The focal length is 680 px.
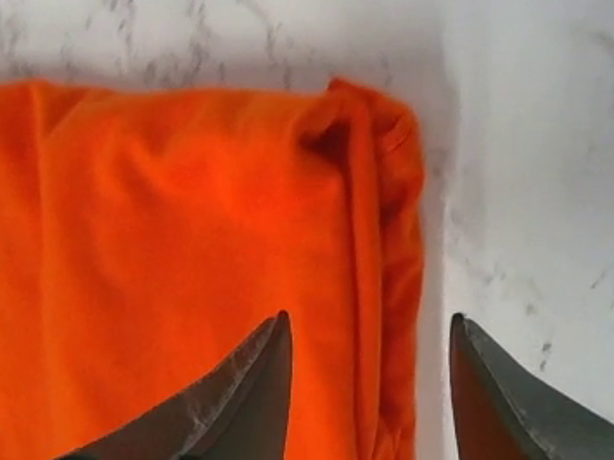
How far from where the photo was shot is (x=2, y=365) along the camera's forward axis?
24.8cm

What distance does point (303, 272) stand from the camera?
0.585 feet

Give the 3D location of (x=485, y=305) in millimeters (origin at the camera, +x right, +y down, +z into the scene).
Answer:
(52, 22, 192)

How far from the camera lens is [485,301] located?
0.192m

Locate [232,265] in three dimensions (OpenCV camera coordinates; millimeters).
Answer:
(-20, 10, 187)

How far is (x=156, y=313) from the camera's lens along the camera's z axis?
0.202 meters

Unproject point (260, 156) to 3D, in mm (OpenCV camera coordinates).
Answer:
(-11, -19, 174)

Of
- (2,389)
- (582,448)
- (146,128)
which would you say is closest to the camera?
(582,448)

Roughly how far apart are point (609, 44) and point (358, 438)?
0.403ft

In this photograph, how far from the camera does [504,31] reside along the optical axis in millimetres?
171

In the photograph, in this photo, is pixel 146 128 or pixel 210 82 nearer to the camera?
pixel 146 128

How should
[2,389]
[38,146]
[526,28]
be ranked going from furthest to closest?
[2,389] > [38,146] > [526,28]

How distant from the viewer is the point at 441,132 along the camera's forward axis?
0.609ft

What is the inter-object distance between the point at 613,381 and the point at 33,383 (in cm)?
18.9

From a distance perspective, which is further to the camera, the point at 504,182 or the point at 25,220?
the point at 25,220

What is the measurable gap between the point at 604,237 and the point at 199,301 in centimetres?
11.2

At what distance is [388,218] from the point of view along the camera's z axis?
186 mm

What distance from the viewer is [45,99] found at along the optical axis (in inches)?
8.62

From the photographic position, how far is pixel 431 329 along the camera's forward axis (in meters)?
0.202

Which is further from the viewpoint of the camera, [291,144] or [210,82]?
[210,82]

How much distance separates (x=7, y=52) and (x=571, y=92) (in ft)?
0.645

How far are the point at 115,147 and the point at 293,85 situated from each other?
5.4cm

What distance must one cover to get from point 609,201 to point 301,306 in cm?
8.5
